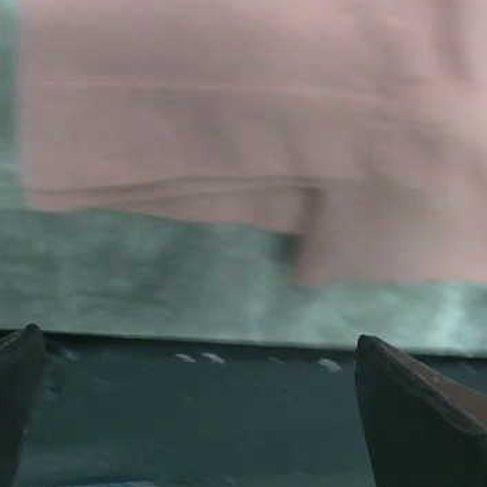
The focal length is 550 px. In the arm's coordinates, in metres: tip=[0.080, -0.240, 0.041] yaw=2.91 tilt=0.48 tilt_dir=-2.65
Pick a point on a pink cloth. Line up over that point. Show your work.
Pink cloth: at (432, 108)
Spot straight below the gripper: (163, 280)
Error right in the picture ≈ 0.090 m
Error up in the picture ≈ 0.048 m
Picture right, in the arm's axes = (cos(yaw), sin(yaw)) = (cos(2.91), sin(2.91)) = (-0.973, 0.230)
Picture up, in the arm's axes = (-sin(yaw), cos(yaw)) = (-0.230, -0.973)
Move = error right × picture right + error up × picture up = 0.090 × (-0.973, 0.230) + 0.048 × (-0.230, -0.973) = (-0.099, -0.026) m
Goal = tip + move = (0.080, -0.240) + (-0.099, -0.026) = (-0.019, -0.266) m
Distance to move = √((-0.099)² + (-0.026)²) = 0.102 m
Lined up before moving (within 0.02 m)? 0.102 ≥ 0.02, so no
